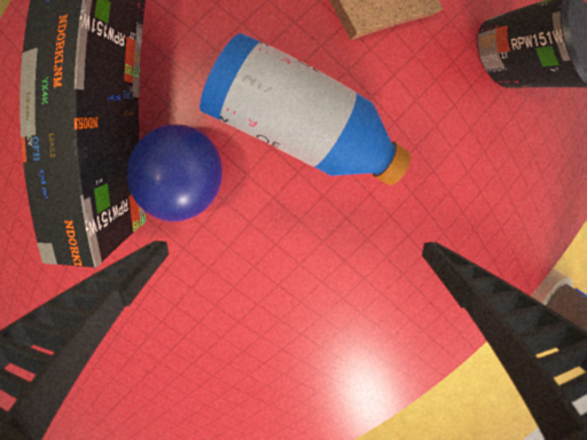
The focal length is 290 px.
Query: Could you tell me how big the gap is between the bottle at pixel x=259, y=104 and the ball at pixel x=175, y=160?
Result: 0.5 inches
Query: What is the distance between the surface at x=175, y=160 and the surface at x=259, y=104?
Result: 2.3 inches
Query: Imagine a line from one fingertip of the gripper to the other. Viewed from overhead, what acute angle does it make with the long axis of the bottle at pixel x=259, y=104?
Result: 28°
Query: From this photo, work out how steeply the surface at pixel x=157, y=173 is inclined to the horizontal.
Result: 9°
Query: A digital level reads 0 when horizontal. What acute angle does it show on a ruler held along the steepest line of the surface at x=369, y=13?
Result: 0°
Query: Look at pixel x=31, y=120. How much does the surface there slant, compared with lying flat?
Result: 0°
